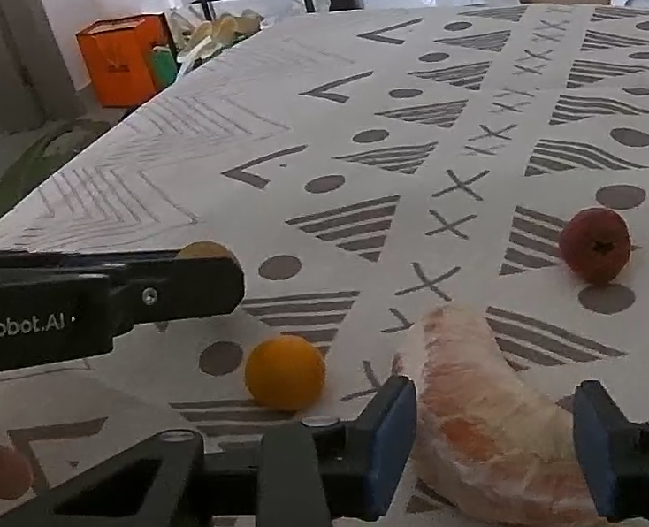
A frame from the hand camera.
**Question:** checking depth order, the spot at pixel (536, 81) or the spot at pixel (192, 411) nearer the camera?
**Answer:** the spot at pixel (192, 411)

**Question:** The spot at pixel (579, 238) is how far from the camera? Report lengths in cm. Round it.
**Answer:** 20 centimeters

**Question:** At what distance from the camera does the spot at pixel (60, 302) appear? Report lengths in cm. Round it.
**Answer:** 15 centimeters

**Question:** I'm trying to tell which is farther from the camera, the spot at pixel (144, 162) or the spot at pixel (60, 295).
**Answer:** the spot at pixel (144, 162)

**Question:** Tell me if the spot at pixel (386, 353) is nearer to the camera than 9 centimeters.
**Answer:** no

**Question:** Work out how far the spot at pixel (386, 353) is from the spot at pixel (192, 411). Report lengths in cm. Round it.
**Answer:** 7 centimeters

